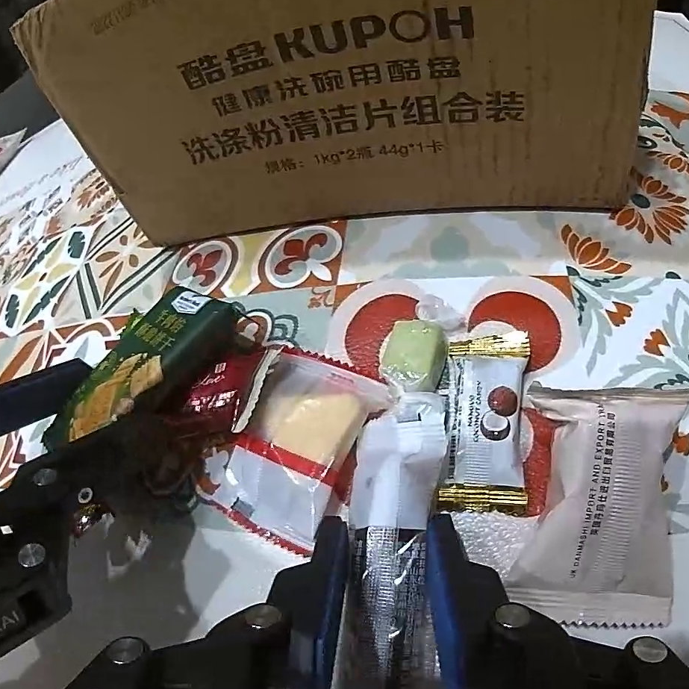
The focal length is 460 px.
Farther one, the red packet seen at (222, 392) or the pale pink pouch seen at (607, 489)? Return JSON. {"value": "red packet"}
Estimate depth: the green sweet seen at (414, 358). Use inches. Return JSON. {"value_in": 6}
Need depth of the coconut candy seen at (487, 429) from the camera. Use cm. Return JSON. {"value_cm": 13}
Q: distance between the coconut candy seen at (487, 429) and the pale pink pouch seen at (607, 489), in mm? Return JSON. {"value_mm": 40}
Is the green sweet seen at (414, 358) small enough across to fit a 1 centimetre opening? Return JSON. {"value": false}
